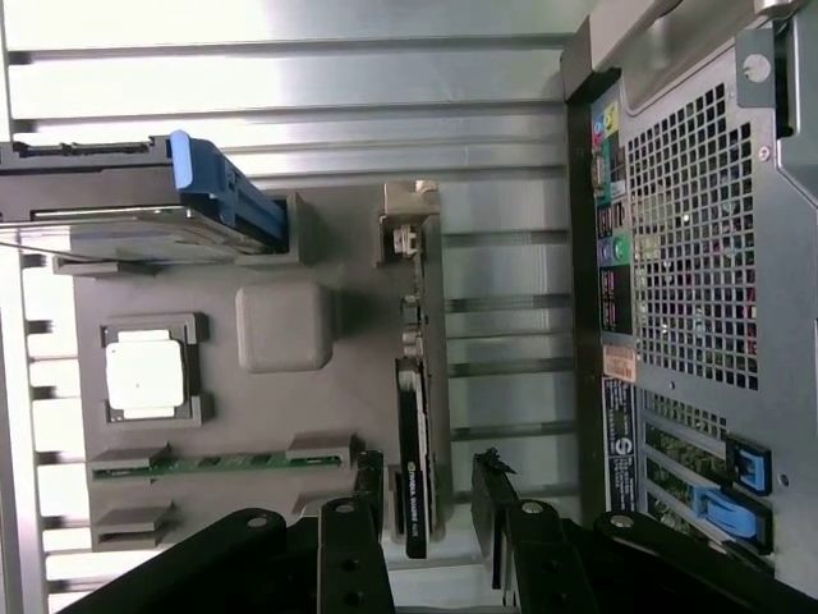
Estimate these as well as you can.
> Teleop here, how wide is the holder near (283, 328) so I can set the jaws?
~3.0 cm
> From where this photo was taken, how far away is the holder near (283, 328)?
~15.9 cm
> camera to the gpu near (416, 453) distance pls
~22.7 cm
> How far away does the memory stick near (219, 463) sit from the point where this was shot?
~28.3 cm
